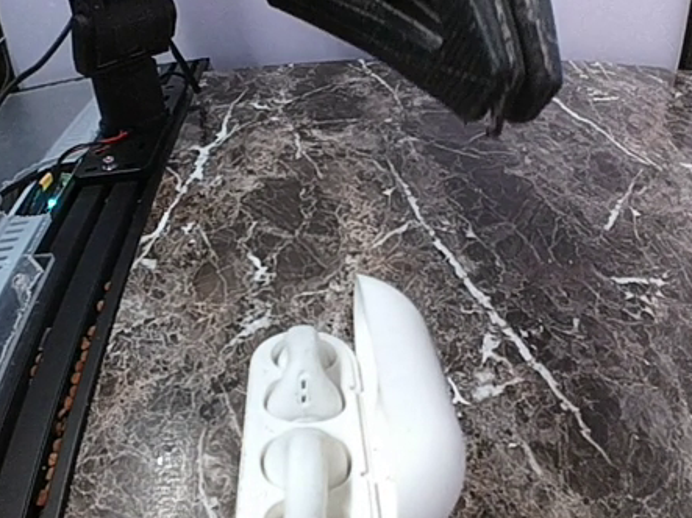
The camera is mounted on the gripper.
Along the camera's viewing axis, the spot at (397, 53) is 0.11 m out.
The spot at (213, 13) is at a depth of 0.62 m.
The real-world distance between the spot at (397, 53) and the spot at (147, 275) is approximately 0.25 m.
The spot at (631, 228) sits 0.35 m from the camera.
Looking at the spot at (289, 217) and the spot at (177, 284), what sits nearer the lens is the spot at (177, 284).
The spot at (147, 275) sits 0.31 m from the camera.
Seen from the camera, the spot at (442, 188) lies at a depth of 0.38 m.
